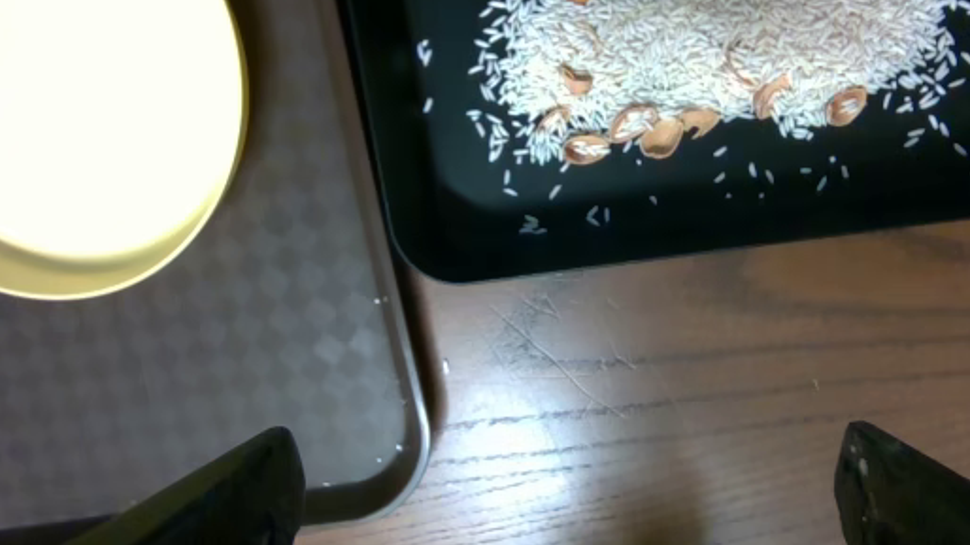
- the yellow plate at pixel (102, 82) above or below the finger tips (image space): above
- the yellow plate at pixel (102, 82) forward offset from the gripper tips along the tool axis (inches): 7.9
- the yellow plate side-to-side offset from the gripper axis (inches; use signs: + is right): -7.9
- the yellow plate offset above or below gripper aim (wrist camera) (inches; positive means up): +1.2
